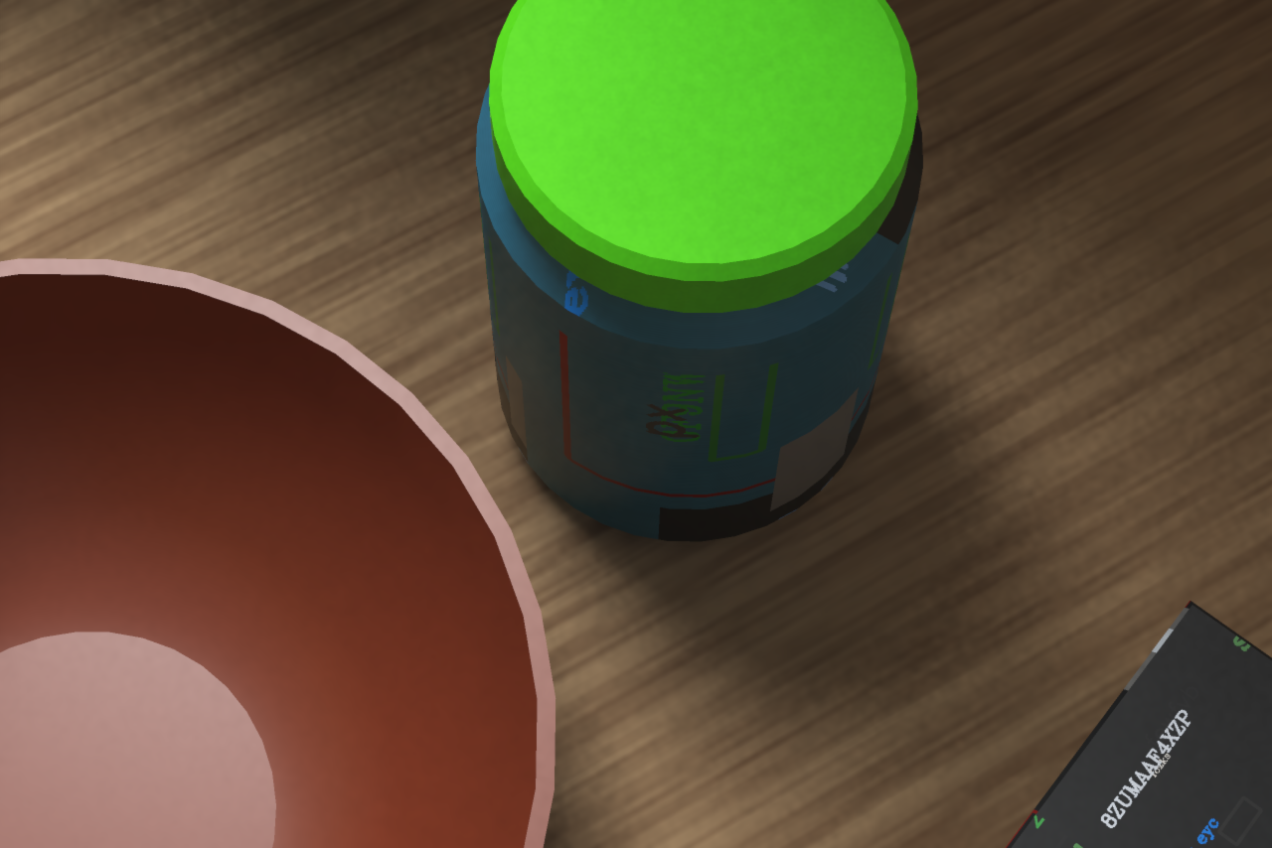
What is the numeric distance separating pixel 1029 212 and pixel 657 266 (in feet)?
0.495

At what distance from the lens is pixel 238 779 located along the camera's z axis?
1.525 feet

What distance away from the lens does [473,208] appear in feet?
1.691

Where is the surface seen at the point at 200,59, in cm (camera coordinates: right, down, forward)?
(-8.9, -7.5, 52.8)

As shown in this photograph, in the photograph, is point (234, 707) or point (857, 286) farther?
point (234, 707)

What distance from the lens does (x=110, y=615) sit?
47.6 centimetres

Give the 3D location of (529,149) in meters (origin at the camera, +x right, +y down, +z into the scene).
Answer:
(-0.016, -0.042, 0.393)

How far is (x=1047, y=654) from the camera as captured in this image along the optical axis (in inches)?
18.89

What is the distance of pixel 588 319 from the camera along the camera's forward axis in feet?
1.326

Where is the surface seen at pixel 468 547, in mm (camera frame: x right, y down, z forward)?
(-28, 21, 439)

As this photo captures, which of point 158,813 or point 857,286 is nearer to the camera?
point 857,286

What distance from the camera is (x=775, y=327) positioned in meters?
0.403

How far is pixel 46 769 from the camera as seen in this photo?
465 mm

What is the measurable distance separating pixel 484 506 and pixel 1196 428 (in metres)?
0.150

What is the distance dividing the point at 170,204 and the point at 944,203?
0.508 feet

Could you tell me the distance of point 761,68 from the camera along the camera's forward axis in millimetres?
399

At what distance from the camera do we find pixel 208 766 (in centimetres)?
46.6

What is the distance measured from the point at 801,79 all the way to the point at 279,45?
0.166 m

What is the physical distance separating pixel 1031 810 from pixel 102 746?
0.169 meters

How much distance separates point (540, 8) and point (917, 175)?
0.217 feet

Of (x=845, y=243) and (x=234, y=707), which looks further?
(x=234, y=707)
